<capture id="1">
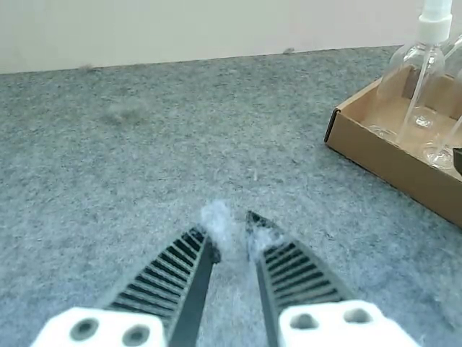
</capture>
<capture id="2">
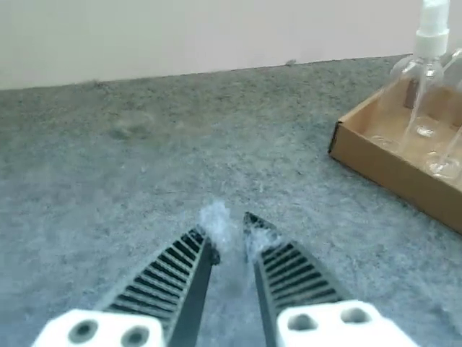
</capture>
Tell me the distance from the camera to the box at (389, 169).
282 mm
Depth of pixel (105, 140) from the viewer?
331 mm
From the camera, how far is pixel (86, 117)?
359 mm
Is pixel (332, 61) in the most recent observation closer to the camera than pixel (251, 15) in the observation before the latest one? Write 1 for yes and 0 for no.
0
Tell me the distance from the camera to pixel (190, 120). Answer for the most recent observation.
361 mm
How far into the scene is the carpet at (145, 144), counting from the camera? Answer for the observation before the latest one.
306 mm
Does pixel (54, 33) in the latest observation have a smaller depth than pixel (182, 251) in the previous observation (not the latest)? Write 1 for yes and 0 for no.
0
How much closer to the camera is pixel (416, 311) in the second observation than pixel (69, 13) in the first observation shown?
141 mm
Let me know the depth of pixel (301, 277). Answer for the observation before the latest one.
95 mm
